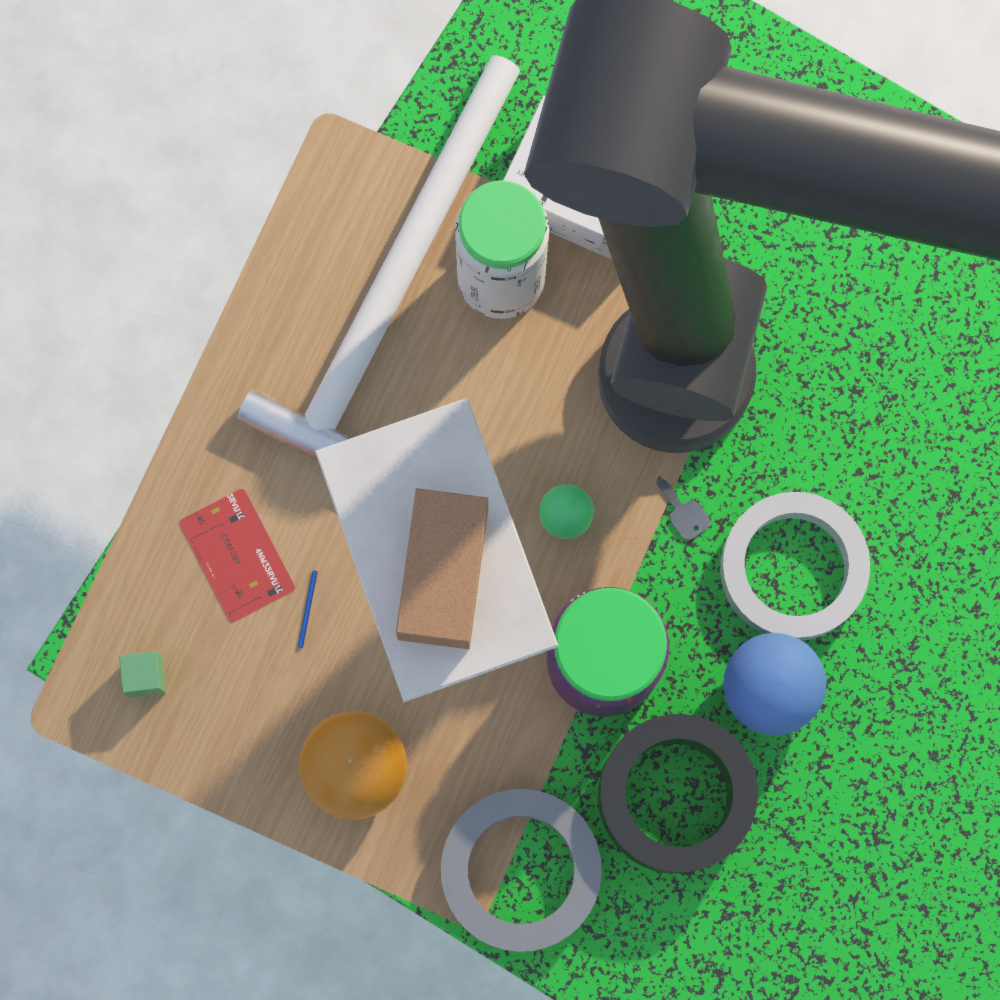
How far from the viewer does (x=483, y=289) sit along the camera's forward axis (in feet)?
5.734

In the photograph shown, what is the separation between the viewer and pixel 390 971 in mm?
2363

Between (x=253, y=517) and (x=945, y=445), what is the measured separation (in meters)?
0.515

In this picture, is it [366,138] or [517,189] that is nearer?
[517,189]

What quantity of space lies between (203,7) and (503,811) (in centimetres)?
112.6

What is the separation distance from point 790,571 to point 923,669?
0.120 metres

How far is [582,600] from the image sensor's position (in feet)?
5.517

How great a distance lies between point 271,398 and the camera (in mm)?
1798

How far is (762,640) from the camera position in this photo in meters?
1.728

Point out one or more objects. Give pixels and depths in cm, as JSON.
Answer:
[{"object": "card", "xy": [237, 555], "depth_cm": 179.3}, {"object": "hammer", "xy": [387, 280], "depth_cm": 180.4}]

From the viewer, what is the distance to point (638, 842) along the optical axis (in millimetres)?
1711

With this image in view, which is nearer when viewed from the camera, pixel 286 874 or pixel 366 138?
pixel 366 138

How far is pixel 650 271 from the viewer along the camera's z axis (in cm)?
143.9

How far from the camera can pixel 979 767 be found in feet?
5.804

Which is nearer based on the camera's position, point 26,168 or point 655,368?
point 655,368

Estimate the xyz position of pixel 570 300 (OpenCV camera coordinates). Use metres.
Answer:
(0.053, -0.149, 1.828)

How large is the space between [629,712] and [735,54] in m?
0.510

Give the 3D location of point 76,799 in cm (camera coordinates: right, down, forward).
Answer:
(-41.5, 29.3, 239.1)
